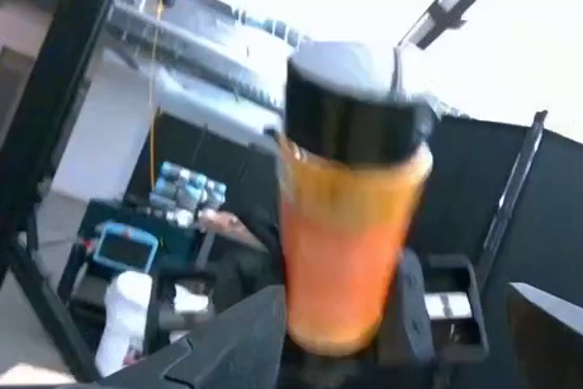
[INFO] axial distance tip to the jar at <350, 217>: 0.040 meters
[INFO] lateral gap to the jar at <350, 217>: 0.011 meters to the left
